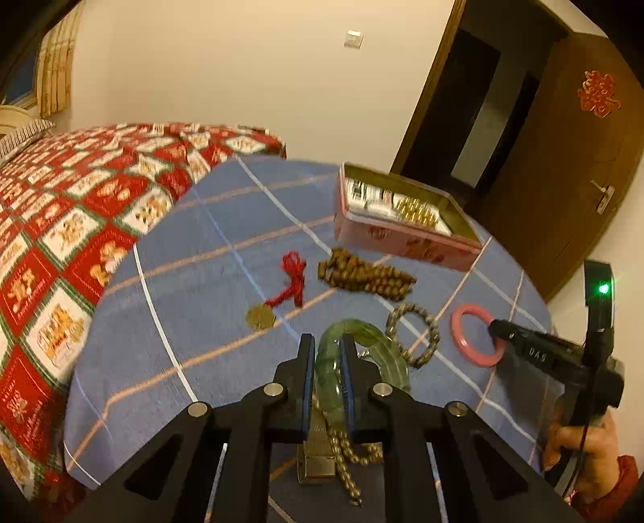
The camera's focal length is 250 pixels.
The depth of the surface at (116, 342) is 125 mm.
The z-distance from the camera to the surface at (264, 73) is 1020 mm.
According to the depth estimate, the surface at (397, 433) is 56 mm from the camera.
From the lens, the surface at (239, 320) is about 179 mm away.
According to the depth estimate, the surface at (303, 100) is 1133 mm from the camera.
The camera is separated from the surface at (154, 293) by 164 mm.
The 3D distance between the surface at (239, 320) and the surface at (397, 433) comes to 150 mm.
